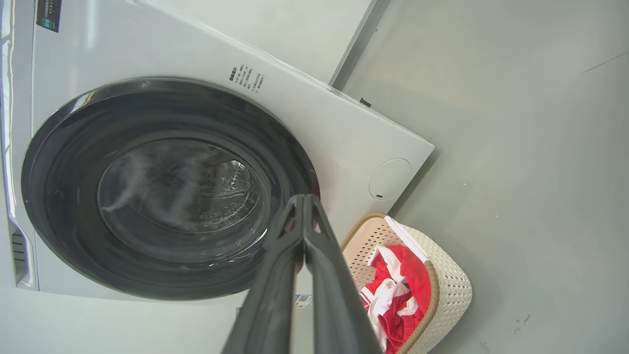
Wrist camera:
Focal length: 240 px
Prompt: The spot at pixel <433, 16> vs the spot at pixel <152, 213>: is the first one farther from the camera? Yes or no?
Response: Yes

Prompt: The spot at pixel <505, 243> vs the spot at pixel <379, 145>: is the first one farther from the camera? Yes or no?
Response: No

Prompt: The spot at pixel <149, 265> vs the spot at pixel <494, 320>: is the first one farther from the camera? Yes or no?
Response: Yes

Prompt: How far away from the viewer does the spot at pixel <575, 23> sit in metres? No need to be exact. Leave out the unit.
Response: 0.37

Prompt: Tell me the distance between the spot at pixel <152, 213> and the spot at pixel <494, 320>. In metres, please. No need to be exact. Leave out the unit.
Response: 0.65

